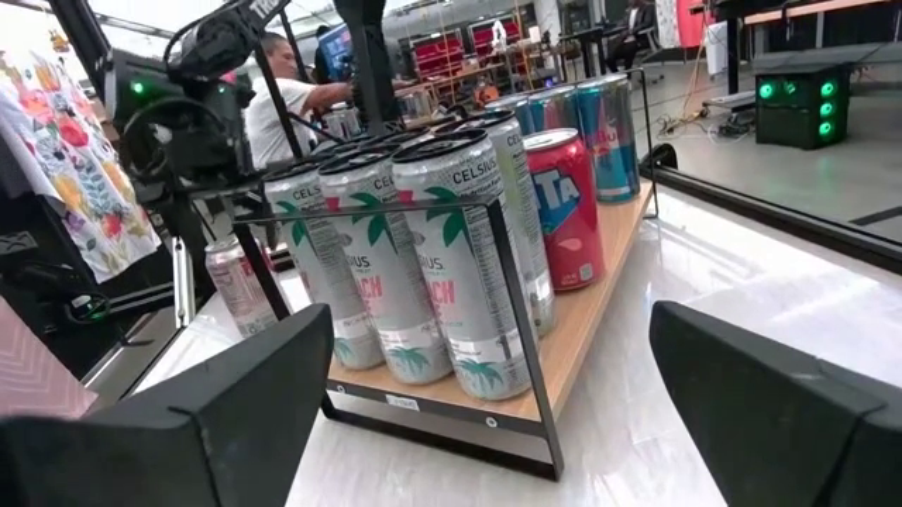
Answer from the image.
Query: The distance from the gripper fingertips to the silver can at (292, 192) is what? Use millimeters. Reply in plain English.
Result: The silver can at (292, 192) sits 223 millimeters from the gripper's fingertips.
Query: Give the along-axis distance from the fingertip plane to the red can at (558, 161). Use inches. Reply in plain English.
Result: The axial distance from the jaws to the red can at (558, 161) is 9.5 inches.
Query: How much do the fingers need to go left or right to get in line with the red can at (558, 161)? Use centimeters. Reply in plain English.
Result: To be in line with the red can at (558, 161), the fingertips should slide 6.7 centimeters to the right.
